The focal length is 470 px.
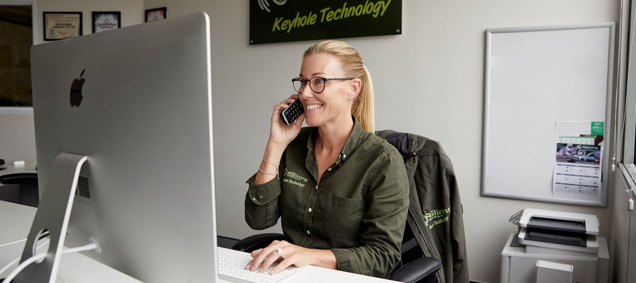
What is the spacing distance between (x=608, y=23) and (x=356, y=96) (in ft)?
5.68

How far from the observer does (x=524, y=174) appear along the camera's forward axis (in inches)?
112

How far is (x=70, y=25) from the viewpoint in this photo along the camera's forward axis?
14.2 feet

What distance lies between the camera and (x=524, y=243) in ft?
7.71

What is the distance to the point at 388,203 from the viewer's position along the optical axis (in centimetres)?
149

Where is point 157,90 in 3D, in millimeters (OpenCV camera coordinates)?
(-259, -82, 757)

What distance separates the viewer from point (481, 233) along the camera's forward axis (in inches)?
118

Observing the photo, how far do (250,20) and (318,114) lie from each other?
2378 mm

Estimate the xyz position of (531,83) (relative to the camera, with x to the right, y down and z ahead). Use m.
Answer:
(1.26, -0.34, 2.77)

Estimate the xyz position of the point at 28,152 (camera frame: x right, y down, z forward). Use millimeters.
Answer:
(-2700, 98, 4383)

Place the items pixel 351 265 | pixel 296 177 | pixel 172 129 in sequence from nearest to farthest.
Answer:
pixel 172 129 < pixel 351 265 < pixel 296 177

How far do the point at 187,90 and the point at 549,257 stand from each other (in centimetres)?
217

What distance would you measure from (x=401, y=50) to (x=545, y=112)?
3.17 ft

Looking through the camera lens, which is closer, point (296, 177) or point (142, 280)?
point (142, 280)

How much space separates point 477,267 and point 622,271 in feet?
3.50

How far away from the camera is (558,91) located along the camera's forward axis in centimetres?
271

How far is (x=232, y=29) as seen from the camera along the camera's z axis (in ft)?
12.6

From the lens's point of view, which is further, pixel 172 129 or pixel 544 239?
pixel 544 239

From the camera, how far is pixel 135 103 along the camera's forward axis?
79 centimetres

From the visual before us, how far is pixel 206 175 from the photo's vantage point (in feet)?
2.35

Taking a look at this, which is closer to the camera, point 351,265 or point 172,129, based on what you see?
point 172,129

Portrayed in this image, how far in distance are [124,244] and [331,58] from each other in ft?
3.09

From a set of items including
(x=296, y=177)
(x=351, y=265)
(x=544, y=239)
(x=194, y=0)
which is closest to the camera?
(x=351, y=265)
